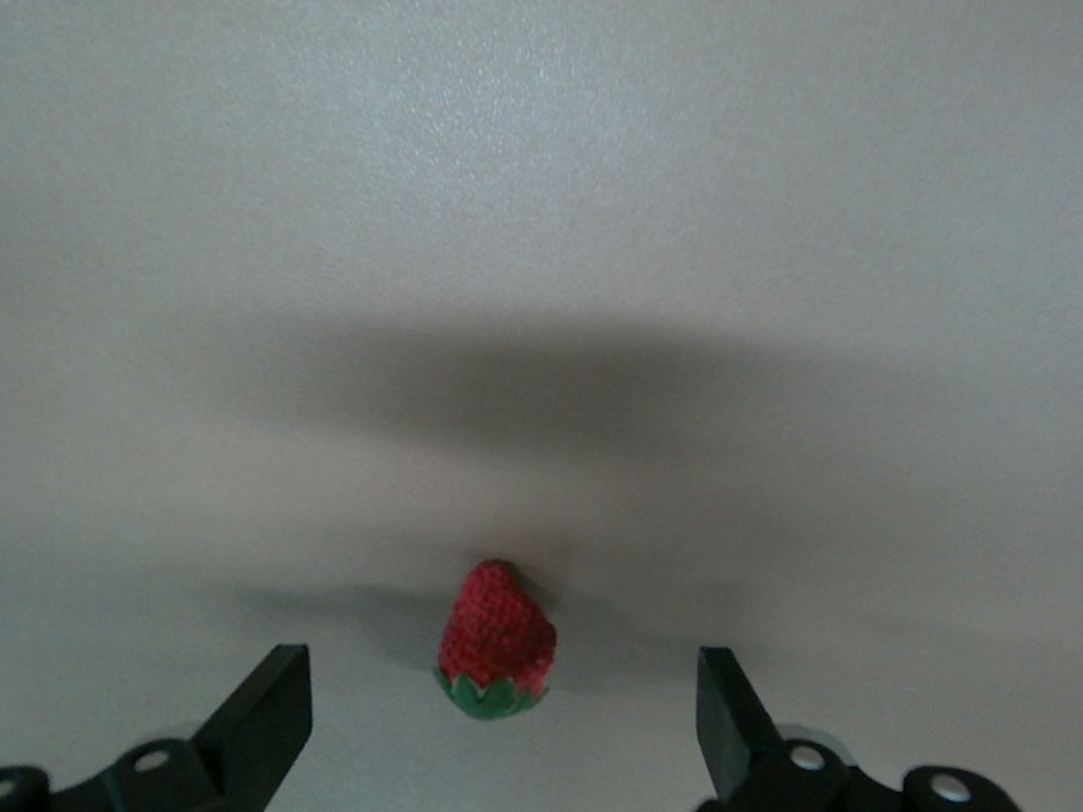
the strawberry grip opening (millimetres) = 29
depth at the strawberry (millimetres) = 166
